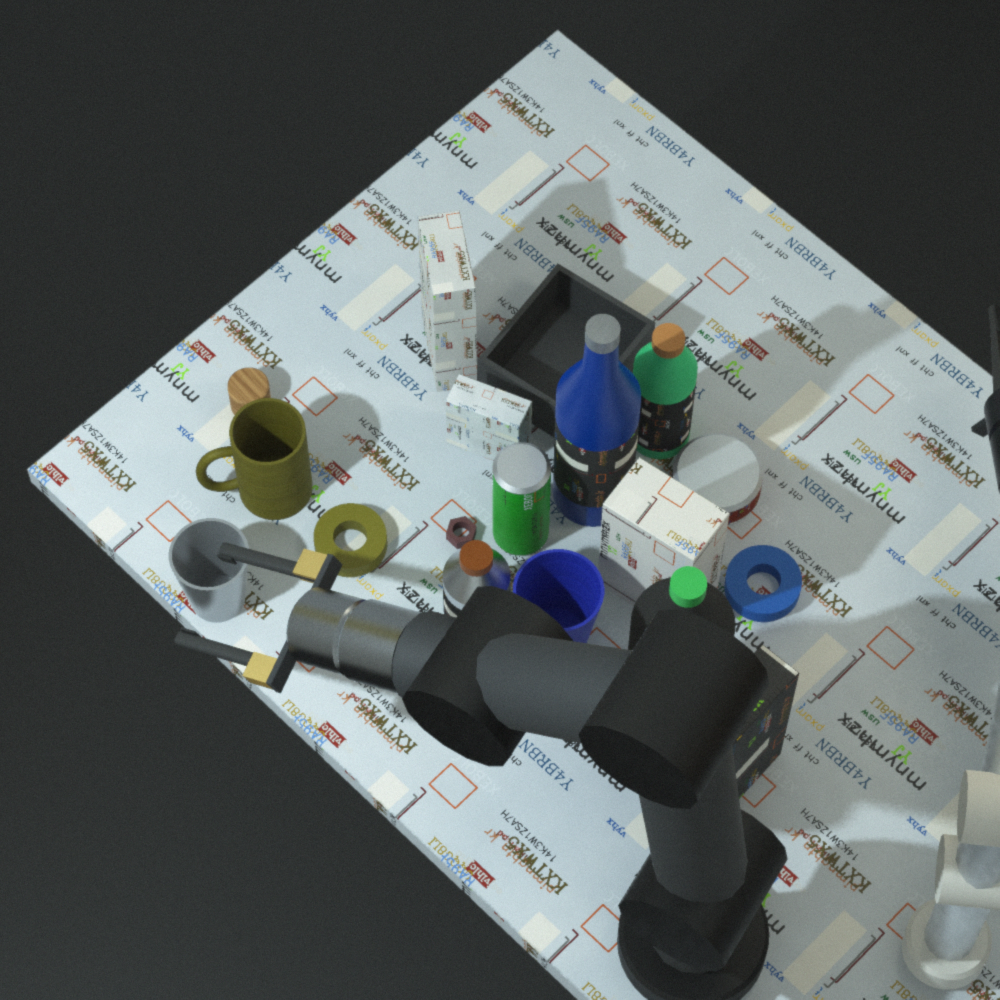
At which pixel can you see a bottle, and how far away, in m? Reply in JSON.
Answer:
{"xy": [594, 425], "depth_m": 2.511}

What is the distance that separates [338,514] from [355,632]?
0.350 meters

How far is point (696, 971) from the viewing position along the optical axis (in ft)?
8.006

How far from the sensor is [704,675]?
2050 millimetres

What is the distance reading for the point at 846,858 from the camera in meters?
2.529

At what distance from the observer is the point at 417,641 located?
7.537 feet

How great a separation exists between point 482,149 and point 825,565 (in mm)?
569

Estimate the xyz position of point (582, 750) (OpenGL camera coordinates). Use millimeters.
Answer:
(75, -227, -2577)

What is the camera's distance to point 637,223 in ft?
9.308

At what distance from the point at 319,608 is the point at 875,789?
0.555m

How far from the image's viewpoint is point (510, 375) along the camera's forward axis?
8.815 feet

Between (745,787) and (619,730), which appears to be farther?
(745,787)

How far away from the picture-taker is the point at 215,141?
3.771 m

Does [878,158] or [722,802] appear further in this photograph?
[878,158]

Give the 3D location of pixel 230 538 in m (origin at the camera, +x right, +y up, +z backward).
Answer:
(-0.246, -0.035, -2.595)

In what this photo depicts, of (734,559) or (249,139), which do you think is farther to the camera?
(249,139)

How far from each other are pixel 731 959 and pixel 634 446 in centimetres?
47.2

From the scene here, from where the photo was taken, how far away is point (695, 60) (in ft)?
12.573
